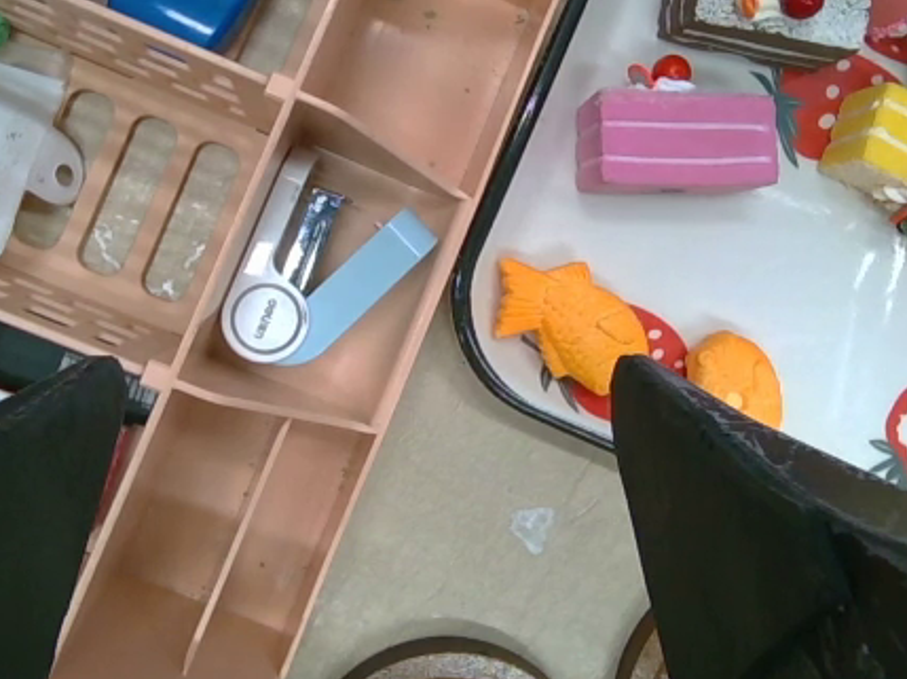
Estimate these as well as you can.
Should the operator aim the camera further left or right to push the metal nail clipper out of the frame sooner?
Right
Does a tool sliding straight from the toy sweets to the metal nail clipper move toward the image's left edge?
Yes
Sliding the strawberry-printed tray seen at [823, 335] straight sideways out of the frame, which way is the longer trip, left or right?
Left
For the shortest reach from an image edge to the strawberry-printed tray seen at [823, 335], should the arm enter from the left or right edge?
Right
Suppose a toy car drives from the toy sweets straight to the photo's right side. Does it have to cross the middle of the photo?
No
